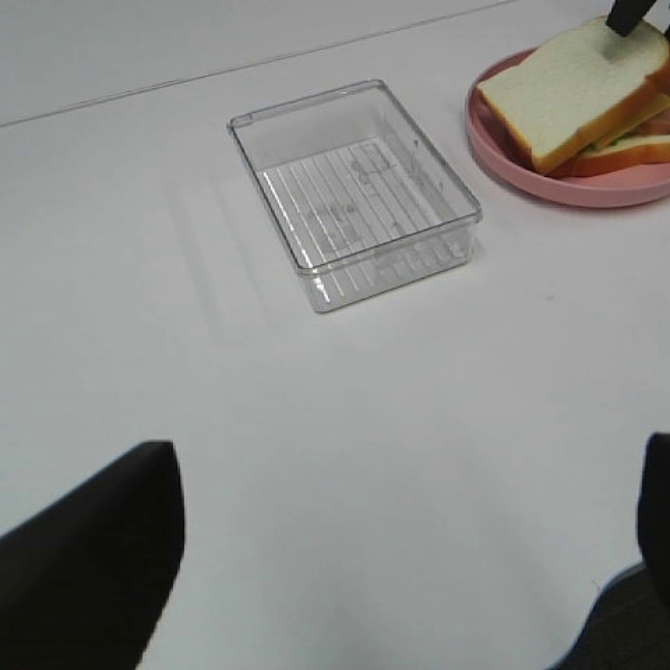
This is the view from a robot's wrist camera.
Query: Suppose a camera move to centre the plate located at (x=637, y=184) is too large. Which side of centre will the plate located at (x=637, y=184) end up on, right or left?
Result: left
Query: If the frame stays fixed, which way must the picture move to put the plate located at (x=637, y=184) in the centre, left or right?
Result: left
